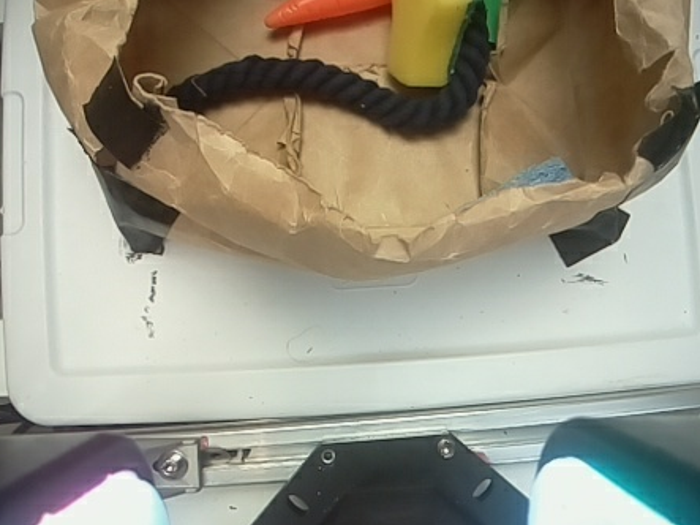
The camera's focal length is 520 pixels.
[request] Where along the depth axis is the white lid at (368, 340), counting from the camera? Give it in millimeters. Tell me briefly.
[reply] The white lid at (368, 340) sits 277 mm from the camera.
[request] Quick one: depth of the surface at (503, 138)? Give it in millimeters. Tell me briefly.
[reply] The surface at (503, 138) is at a depth of 290 mm.
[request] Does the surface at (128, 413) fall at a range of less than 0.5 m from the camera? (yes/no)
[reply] yes
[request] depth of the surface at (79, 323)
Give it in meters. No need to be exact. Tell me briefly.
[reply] The surface at (79, 323) has a depth from the camera of 0.27 m.
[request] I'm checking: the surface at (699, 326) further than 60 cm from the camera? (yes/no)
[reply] no
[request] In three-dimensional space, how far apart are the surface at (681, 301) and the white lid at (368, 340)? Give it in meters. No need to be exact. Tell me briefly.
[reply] The distance of the surface at (681, 301) from the white lid at (368, 340) is about 0.17 m.
